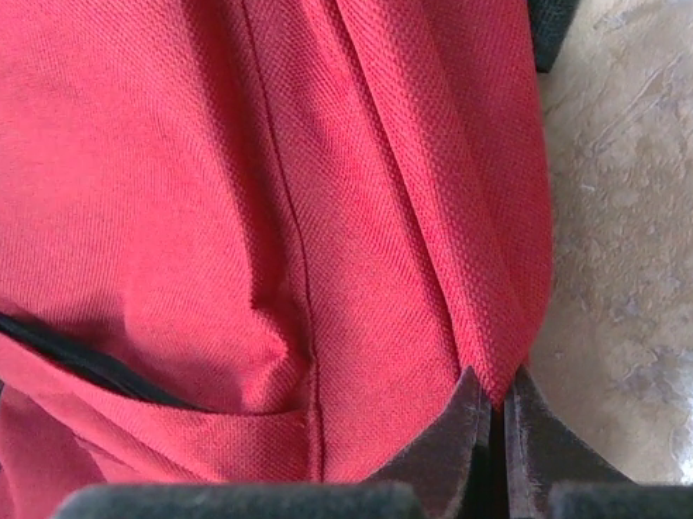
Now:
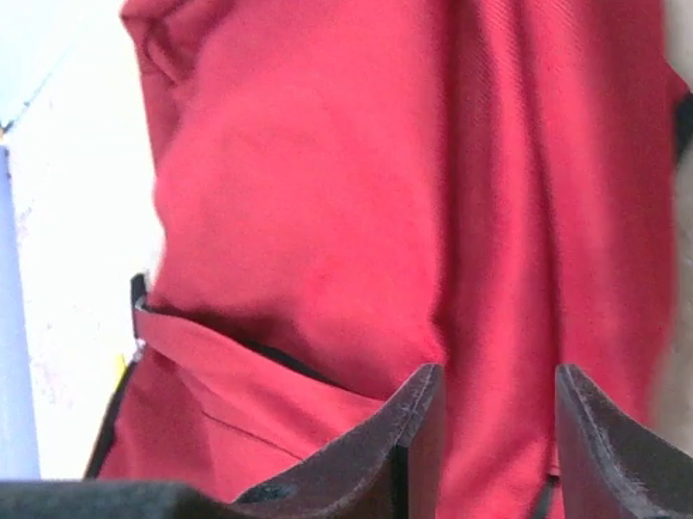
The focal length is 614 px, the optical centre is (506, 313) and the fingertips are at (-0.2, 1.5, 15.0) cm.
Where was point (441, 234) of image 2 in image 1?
[241, 195]
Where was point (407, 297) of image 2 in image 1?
[227, 279]
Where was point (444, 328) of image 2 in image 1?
[275, 310]
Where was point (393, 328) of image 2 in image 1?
[223, 319]
